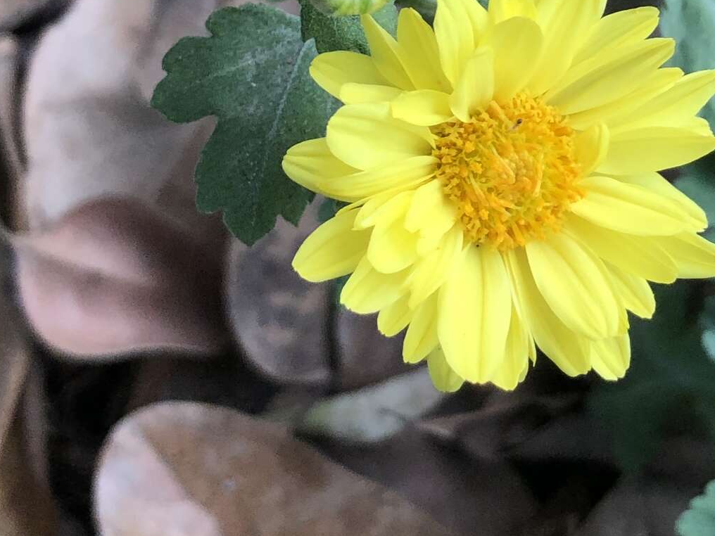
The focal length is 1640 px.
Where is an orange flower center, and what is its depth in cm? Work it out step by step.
Location: (509, 170)
Opposite edges: (504, 100), (514, 248)
Size in pixels = sqrt((514 - 504)**2 + (248 - 100)**2) = 148 px
True size ~ 1.4 cm
Depth = focal length * true size / size in pixels = 1640 * 1.4 / 148 = 15.5 cm
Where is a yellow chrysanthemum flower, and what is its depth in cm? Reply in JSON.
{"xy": [509, 171], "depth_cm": 15.4}
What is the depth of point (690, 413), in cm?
20.6
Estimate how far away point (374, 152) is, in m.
0.146
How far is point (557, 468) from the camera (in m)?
0.212
